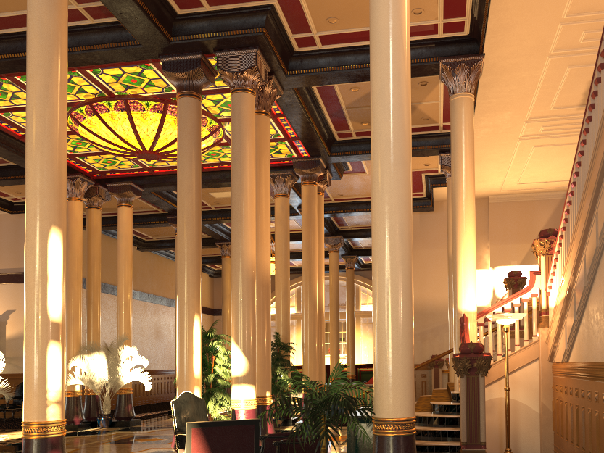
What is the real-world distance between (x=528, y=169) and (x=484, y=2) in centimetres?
863

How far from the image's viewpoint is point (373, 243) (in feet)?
17.7

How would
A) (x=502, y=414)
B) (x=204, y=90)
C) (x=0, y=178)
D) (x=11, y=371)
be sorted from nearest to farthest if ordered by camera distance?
(x=502, y=414), (x=204, y=90), (x=0, y=178), (x=11, y=371)

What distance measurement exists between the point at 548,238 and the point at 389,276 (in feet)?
15.6

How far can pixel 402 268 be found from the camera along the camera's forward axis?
521 centimetres

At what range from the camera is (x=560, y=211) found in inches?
727

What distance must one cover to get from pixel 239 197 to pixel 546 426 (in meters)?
5.53

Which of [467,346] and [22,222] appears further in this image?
[22,222]

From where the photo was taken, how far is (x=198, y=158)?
383 inches

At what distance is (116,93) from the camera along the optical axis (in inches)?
466

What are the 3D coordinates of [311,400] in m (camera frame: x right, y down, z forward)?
(0.09, 1.40, 4.96)

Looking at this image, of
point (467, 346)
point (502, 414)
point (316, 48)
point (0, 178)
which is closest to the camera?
point (467, 346)

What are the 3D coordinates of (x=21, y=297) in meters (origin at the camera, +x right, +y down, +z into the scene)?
(-8.28, 2.15, 19.25)

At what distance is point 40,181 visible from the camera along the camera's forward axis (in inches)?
239

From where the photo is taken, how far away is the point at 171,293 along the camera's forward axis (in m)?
27.3

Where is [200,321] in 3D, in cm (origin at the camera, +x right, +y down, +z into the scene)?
(-147, 139, 924)

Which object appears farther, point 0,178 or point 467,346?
point 0,178

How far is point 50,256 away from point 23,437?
1654 millimetres

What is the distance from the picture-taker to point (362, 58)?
1024 cm

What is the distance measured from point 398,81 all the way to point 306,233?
8590mm

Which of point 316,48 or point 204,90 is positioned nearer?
point 316,48

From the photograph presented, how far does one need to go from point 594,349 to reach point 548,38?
5.65 meters

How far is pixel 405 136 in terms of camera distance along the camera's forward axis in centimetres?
548
